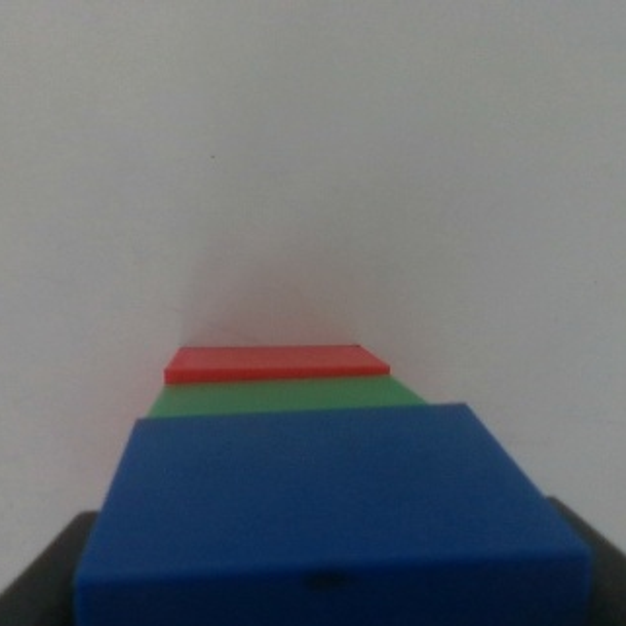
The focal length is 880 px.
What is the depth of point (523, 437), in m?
0.25
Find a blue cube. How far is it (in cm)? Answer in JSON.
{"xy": [332, 547], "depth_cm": 9.3}
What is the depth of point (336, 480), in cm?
11.2
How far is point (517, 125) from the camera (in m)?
0.24
